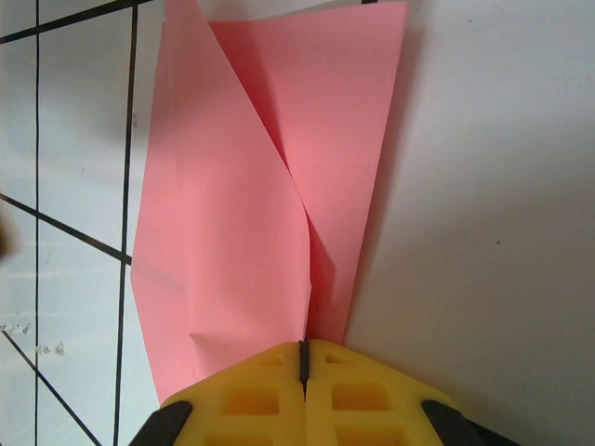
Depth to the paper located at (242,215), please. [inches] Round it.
4 inches

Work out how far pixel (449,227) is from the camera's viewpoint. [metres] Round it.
0.07 metres

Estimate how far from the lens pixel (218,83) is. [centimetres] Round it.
11 centimetres

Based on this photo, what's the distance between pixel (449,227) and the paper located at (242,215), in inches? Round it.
2 inches

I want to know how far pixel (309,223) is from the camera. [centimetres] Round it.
9 centimetres

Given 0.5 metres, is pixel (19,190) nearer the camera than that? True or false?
true

